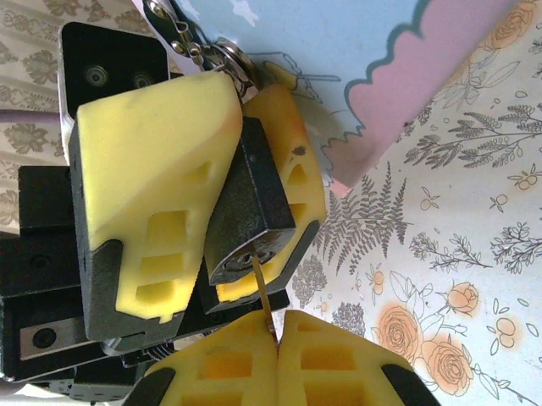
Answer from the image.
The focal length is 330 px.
<question>Tell me the distance from the viewpoint to the key seen at (262, 296). A rough figure will do.</question>
<answer>80 mm</answer>
<question>Tell me the distance from the viewpoint to the padlock seen at (254, 211). A rough figure will do.</question>
<answer>63 mm</answer>
<question>Tell me the distance from the viewpoint to the surface at (188, 165). A rough figure will do.</question>
<answer>60 mm</answer>
<question>Tell me the distance from the viewpoint to the surface at (305, 331). A rough figure will do.</question>
<answer>78 mm</answer>
<question>Tell me the distance from the viewpoint to the surface at (392, 373). A rough figure will do.</question>
<answer>61 mm</answer>
<question>Tell me the distance from the viewpoint to the surface at (405, 152). A rough figure will do.</question>
<answer>253 mm</answer>
